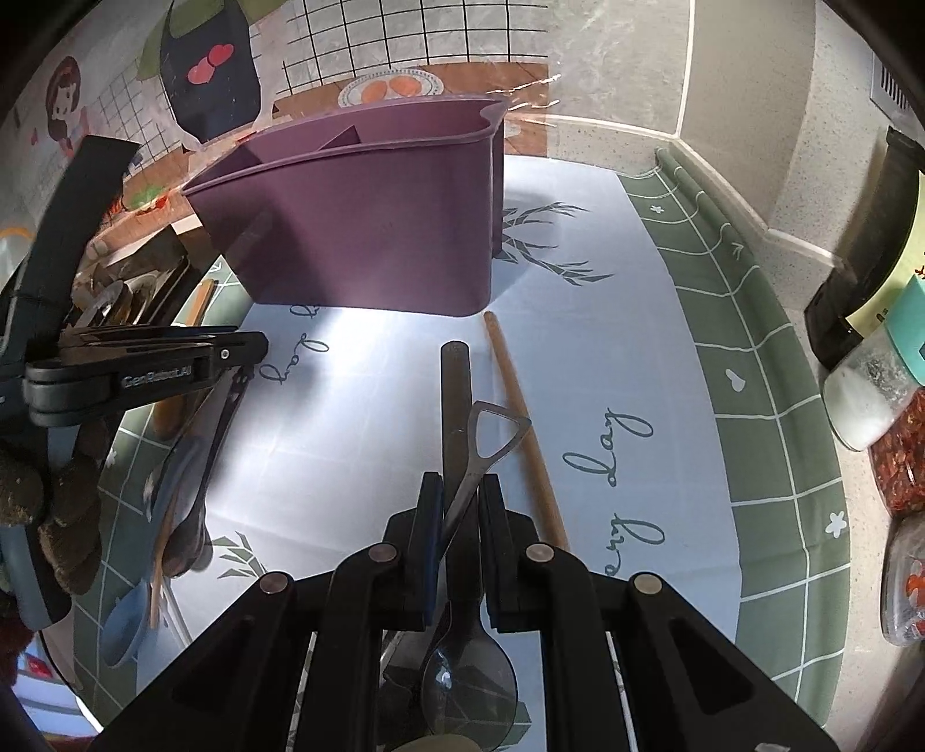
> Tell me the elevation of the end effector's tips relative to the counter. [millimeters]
Around 16 mm
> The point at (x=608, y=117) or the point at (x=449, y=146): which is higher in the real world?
The point at (x=449, y=146)
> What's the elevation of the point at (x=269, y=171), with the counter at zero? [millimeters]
Around 101 mm
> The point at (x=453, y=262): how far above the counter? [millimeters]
Around 39 mm
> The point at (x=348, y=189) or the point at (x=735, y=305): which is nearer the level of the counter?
The point at (x=735, y=305)
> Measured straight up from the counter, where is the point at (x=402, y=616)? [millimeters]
Around 68 mm
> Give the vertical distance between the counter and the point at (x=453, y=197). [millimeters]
Around 76 mm
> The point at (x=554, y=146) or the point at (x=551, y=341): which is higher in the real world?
The point at (x=554, y=146)
